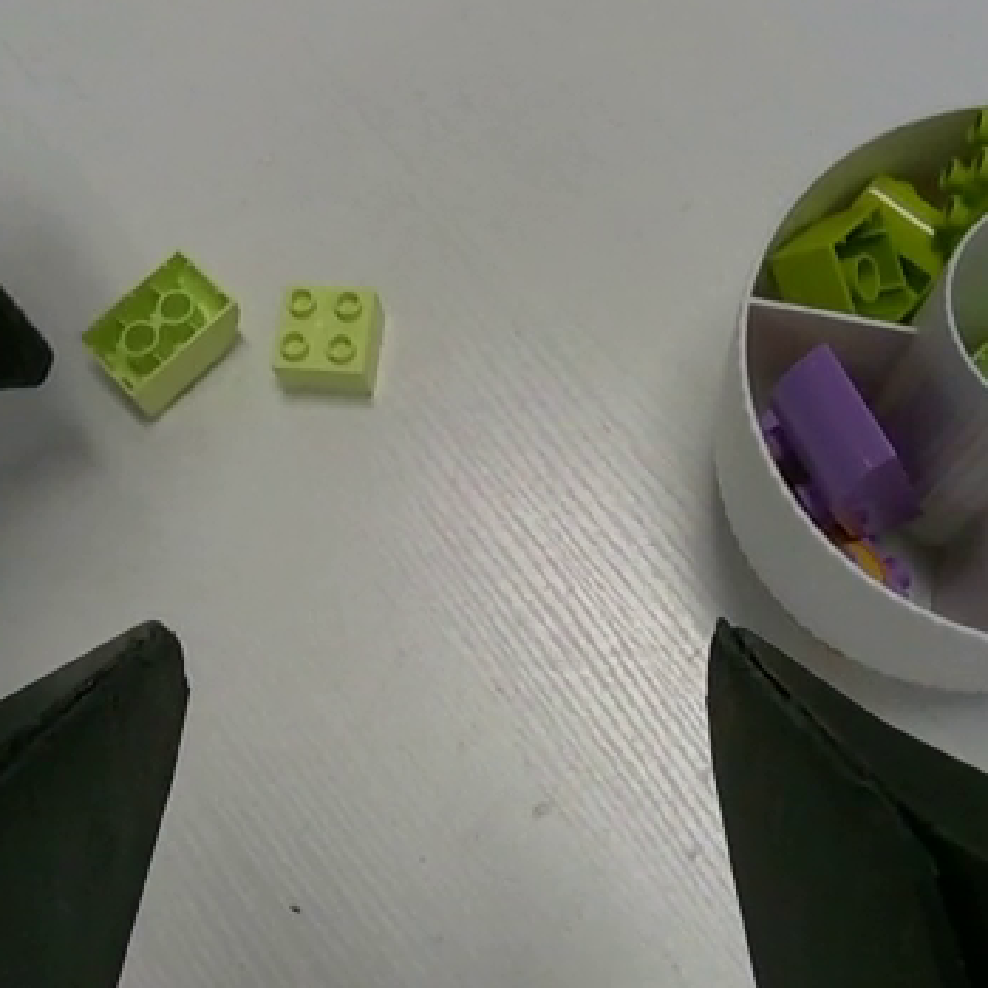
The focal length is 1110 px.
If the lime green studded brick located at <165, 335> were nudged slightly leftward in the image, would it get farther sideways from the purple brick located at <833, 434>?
Yes.
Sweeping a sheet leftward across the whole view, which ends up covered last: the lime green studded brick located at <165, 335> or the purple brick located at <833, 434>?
The lime green studded brick.
